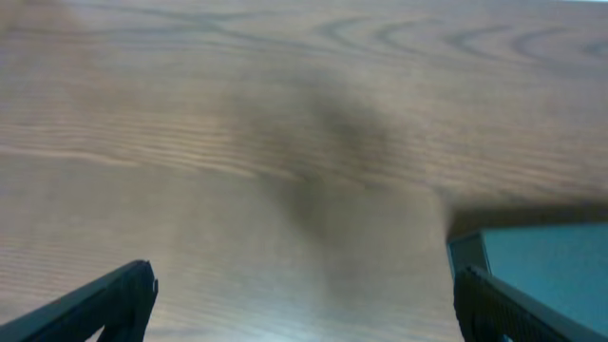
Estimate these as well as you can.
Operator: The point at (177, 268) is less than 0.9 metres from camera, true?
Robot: yep
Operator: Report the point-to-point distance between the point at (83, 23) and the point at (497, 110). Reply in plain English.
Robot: Close to 0.665 metres.
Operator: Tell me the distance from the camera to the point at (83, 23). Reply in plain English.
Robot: The depth is 0.511 metres.
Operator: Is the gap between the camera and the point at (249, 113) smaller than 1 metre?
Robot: yep
